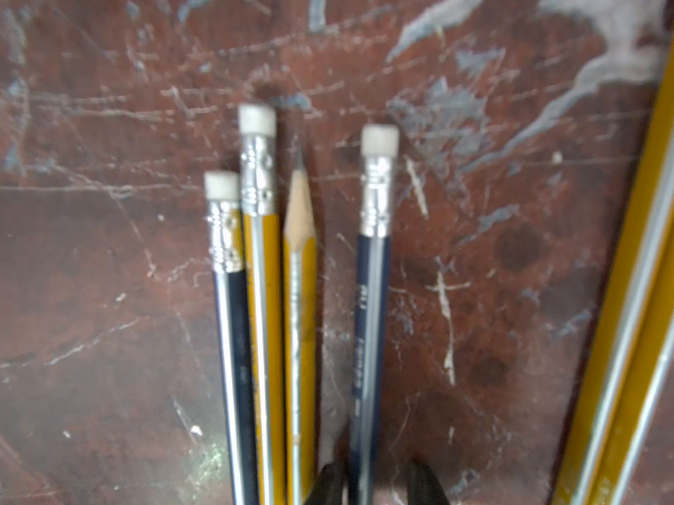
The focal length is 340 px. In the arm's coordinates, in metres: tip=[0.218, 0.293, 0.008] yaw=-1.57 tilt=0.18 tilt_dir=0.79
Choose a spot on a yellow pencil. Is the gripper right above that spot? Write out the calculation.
Yellow pencil: at (299, 220)
Spot straight below the gripper: (376, 477)
Error right in the image ~ -0.017 m
Error up in the image ~ 0.067 m
Image right, in the arm's axes = (cos(yaw), sin(yaw)) = (cos(-1.57), sin(-1.57)) = (0.001, -1.000)
Image up, in the arm's axes = (-sin(yaw), cos(yaw)) = (1.000, 0.001)
Move = error right * image right + error up * image up = -0.017 * (0.001, -1.000) + 0.067 * (1.000, 0.001) = (0.067, 0.017) m
Goal = tip + move = (0.218, 0.293) + (0.067, 0.017) = (0.285, 0.310) m
Length of the move = sqrt(0.067**2 + 0.017**2) = 0.069 m
Lined up (within 0.02 m)? 0.069 >= 0.02, so no
